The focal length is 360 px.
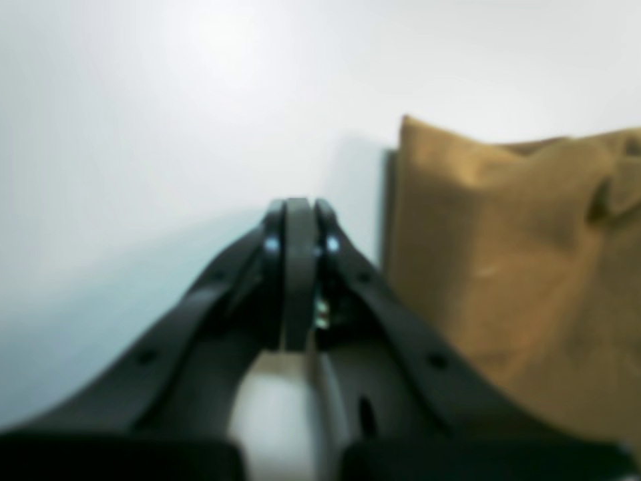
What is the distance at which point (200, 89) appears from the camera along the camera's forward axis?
0.375 ft

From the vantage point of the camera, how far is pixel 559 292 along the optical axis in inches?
5.53

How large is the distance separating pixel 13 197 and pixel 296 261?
8.9 cm

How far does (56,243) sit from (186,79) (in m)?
0.065

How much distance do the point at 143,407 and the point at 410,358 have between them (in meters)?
0.044

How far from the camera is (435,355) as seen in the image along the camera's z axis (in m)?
0.066

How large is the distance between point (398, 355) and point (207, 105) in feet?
0.313

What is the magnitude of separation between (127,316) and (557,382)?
155 millimetres

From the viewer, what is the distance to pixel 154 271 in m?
0.113

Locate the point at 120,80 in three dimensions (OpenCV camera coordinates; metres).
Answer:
(-0.063, -0.050, 0.109)

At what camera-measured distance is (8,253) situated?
101 millimetres

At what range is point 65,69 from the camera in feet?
0.344

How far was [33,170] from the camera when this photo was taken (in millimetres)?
103

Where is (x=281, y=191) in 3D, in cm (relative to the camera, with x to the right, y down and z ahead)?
(-1.3, -1.6, 12.2)

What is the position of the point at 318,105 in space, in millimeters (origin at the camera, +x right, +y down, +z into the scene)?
(-1, -46, 124)

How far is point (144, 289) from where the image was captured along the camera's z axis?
0.368ft

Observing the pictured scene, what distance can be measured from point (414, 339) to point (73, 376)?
0.346 feet

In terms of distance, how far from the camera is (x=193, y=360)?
0.064 metres
